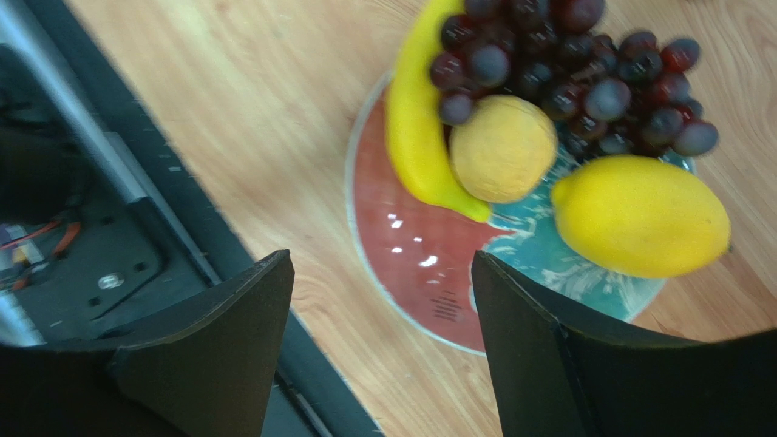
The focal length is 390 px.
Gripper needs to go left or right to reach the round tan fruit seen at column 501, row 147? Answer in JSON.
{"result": "right"}
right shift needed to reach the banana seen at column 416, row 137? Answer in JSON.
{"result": true}
